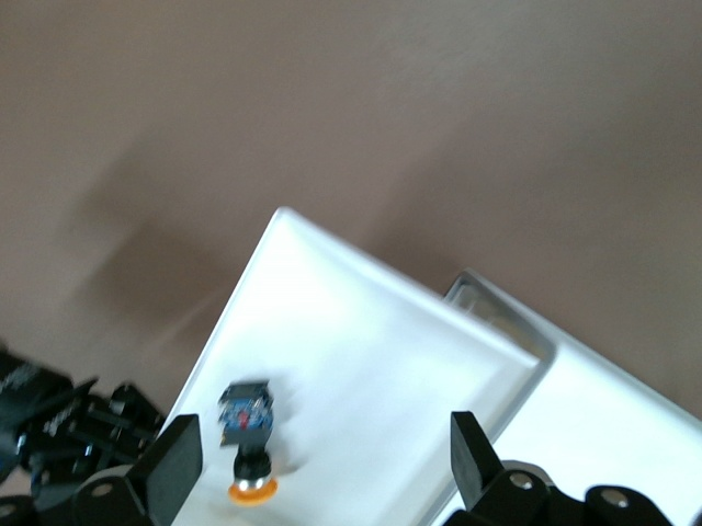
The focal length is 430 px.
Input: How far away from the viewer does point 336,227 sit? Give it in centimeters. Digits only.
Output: 52.9
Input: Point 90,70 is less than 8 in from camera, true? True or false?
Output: false
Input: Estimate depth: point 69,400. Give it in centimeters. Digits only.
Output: 35.6
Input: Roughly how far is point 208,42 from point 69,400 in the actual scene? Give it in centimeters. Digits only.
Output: 40.9
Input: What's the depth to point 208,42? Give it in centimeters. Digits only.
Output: 49.6
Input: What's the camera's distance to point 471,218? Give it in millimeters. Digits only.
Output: 520
